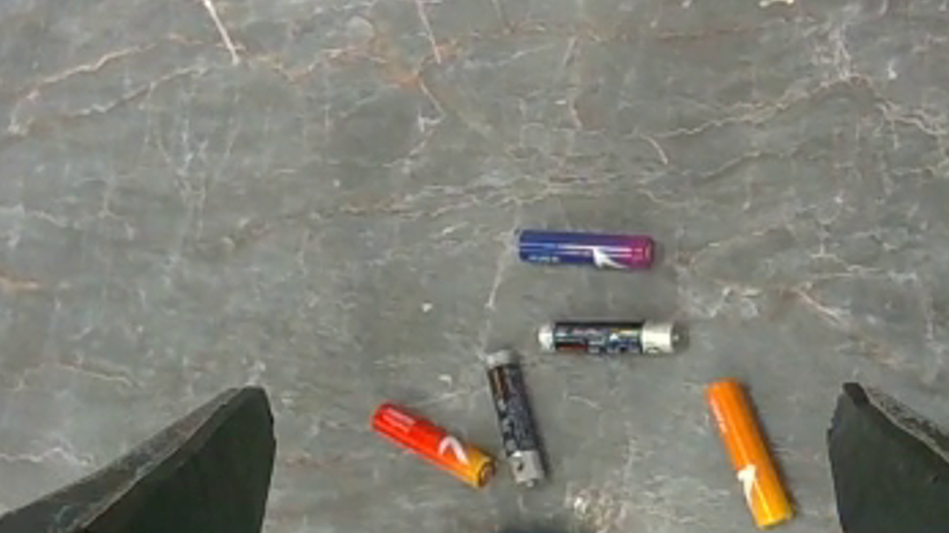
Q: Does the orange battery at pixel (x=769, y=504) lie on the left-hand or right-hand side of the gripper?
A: Right
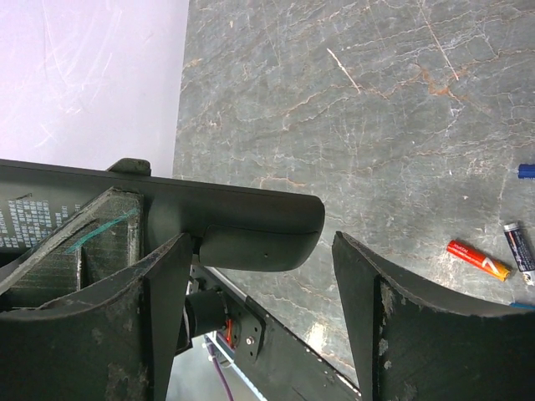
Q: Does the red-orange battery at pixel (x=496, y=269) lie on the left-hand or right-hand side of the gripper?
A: Right
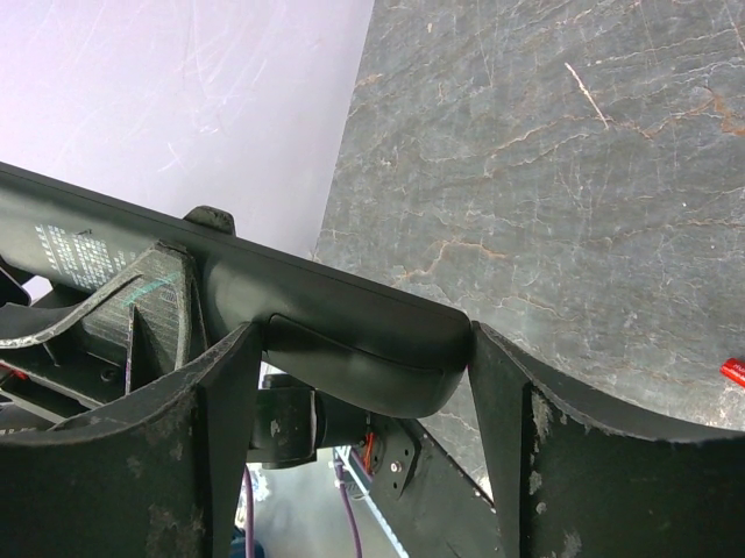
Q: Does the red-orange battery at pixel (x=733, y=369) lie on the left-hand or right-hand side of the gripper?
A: Right
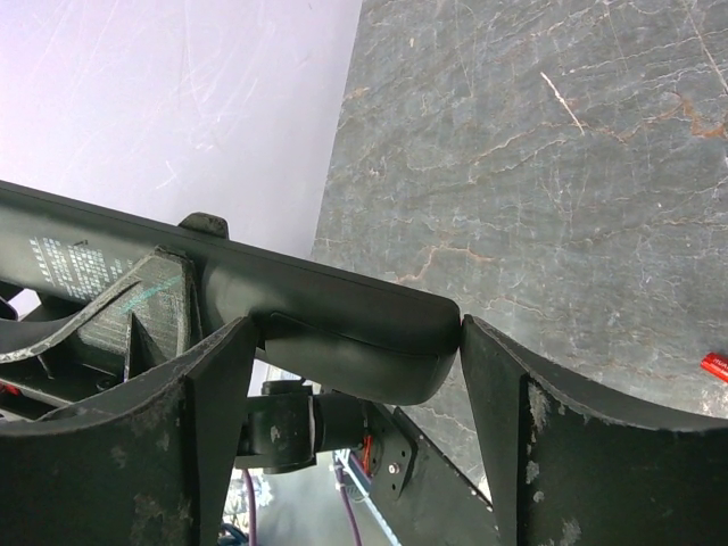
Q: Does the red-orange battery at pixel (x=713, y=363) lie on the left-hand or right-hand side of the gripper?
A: Right
